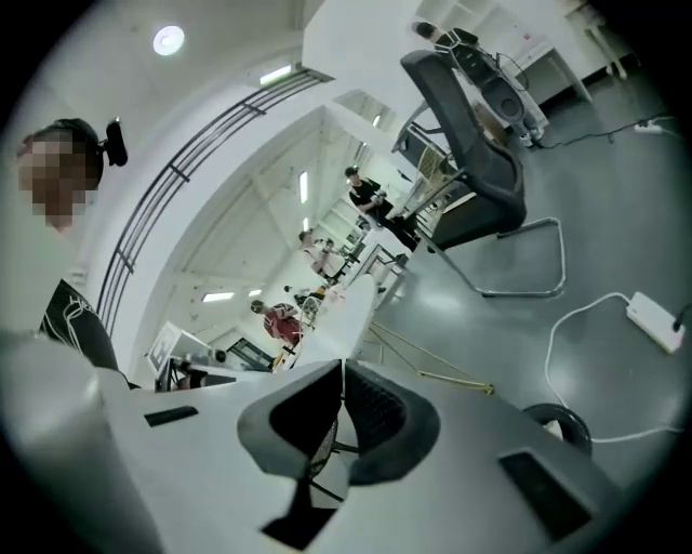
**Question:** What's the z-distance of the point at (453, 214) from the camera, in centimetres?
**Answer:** around 70.6 centimetres

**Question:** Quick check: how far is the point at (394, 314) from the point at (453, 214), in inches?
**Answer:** around 40.7 inches

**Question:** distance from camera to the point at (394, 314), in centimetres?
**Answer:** around 150.8 centimetres

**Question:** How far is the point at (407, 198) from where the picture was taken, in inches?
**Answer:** around 79.3 inches

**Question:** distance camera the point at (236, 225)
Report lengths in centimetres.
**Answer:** around 262.4 centimetres

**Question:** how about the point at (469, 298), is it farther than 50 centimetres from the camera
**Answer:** yep

